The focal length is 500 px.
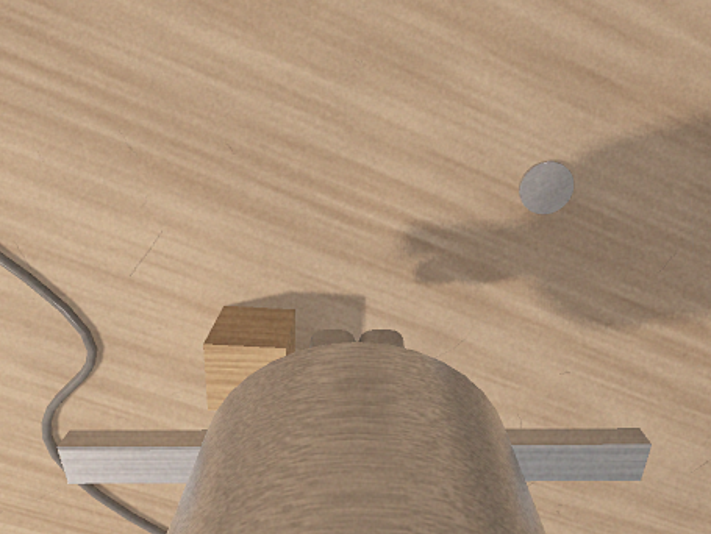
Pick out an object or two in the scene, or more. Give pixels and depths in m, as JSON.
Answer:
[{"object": "block", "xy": [244, 347], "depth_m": 0.163}, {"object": "coin", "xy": [546, 188], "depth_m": 0.167}]

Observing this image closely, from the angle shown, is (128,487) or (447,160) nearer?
(447,160)

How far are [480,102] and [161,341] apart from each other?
146 mm

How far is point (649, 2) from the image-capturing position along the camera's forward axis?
0.146 metres

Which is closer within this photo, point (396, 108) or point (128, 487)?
point (396, 108)

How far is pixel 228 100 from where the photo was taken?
0.158 meters

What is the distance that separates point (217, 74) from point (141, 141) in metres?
0.034

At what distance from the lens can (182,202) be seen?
0.172 meters

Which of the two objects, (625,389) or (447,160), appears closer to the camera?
(447,160)

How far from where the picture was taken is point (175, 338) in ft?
0.635

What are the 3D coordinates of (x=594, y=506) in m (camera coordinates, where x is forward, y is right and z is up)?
(0.228, 0.110, -0.110)

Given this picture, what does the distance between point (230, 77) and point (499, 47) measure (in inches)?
3.31

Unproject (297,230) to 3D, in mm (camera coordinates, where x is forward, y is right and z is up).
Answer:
(176, -20, 13)

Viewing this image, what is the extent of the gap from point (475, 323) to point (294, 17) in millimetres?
124

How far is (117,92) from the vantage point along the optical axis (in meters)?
0.158

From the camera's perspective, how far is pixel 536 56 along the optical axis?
15.3 centimetres

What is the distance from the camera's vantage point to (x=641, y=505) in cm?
22.8

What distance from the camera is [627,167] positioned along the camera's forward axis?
0.545 ft
